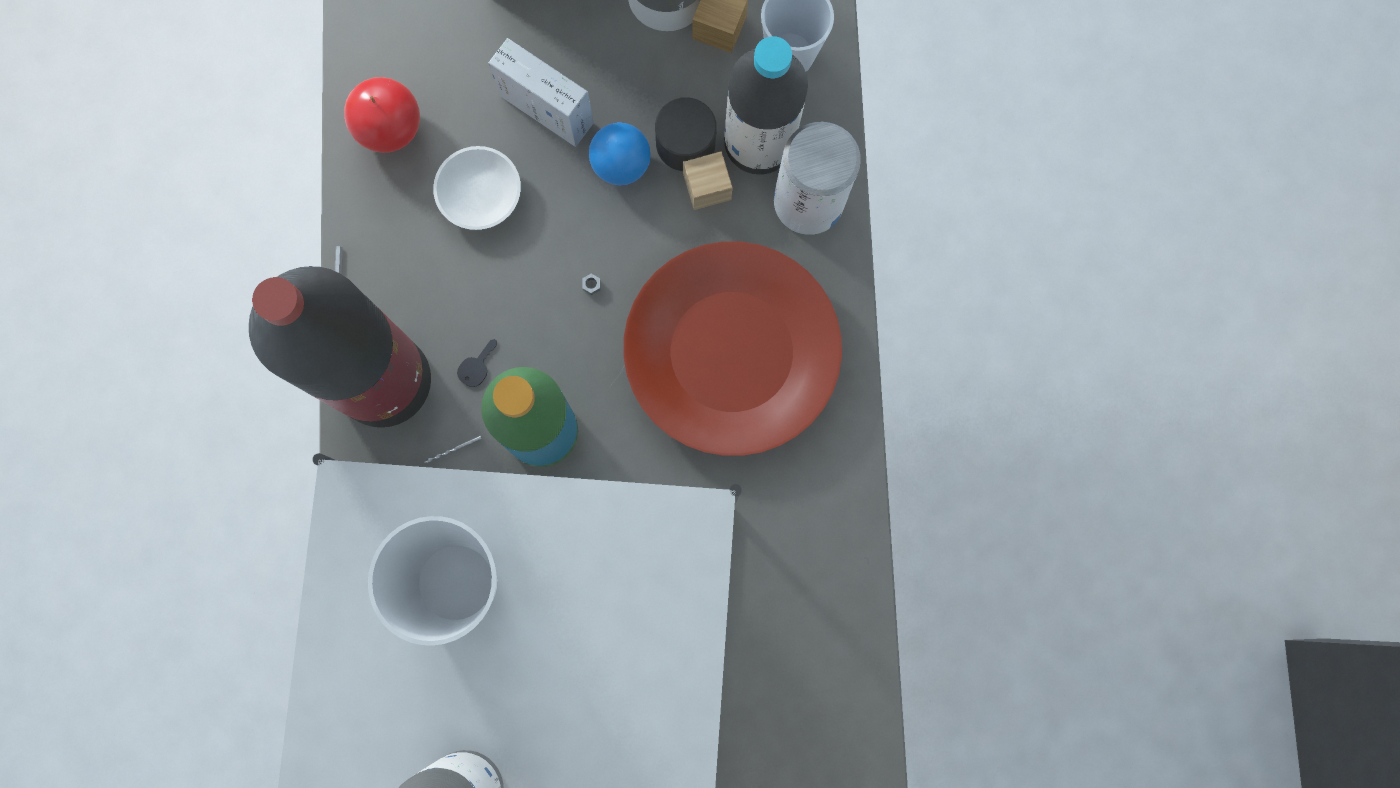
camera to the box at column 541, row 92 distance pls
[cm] 112.5 cm.
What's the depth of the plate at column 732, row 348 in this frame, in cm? 116.3 cm.
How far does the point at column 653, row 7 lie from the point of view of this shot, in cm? 117.3 cm.
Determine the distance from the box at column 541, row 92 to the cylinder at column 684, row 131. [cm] 13.3 cm.
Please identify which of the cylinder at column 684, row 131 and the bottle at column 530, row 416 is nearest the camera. The bottle.
